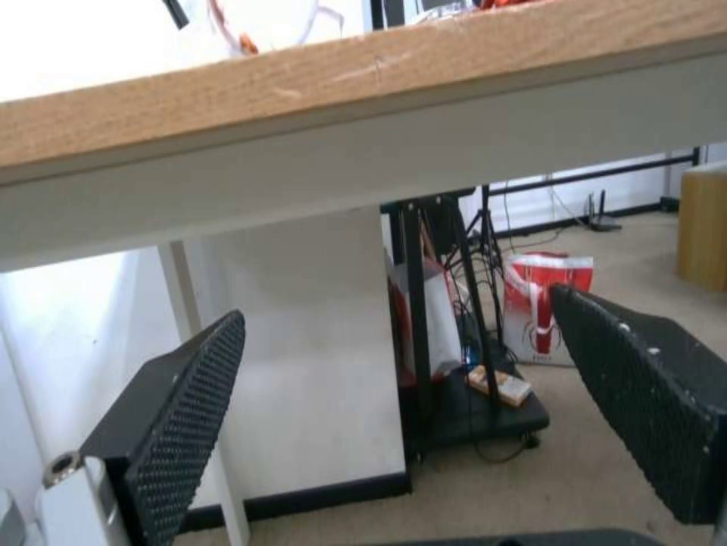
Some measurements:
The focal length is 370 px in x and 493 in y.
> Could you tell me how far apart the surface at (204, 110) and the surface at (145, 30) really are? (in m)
Best guess: 0.781 m.
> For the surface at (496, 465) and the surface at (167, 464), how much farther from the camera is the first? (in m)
0.966 m.
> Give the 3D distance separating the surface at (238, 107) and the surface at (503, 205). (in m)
roughly 3.091 m
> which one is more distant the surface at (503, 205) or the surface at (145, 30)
The surface at (503, 205), I'd say.
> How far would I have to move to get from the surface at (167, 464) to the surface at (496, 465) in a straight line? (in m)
Estimated: 1.107 m.
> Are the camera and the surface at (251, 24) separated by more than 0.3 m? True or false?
False.
